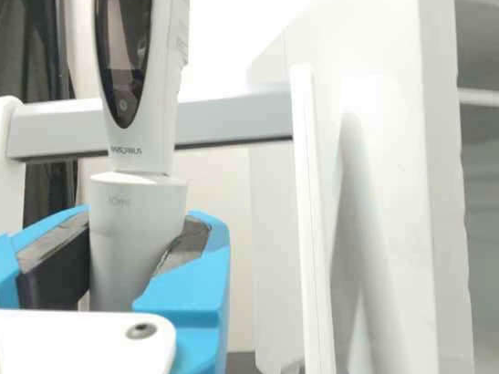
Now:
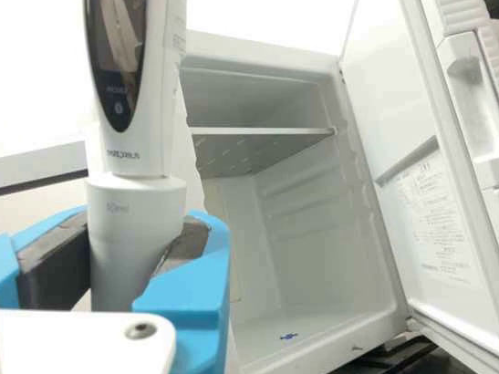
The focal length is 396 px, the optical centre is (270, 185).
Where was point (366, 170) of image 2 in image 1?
out of view
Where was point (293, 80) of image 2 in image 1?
out of view
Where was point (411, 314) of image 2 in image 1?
out of view
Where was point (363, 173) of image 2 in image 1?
out of view
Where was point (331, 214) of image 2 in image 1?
out of view
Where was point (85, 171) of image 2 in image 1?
[287, 137]
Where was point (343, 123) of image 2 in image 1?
out of view
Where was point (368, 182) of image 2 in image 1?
out of view
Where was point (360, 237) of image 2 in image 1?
out of view
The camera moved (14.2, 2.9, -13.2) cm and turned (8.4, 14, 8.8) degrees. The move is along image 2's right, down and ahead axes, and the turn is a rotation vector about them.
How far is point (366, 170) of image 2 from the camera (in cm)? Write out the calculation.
Same point in image 1: out of view, so can't triangulate
Depth ≈ 58.8 cm
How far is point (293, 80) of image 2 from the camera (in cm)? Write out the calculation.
Same point in image 1: out of view, so can't triangulate
Depth ≈ 59.3 cm
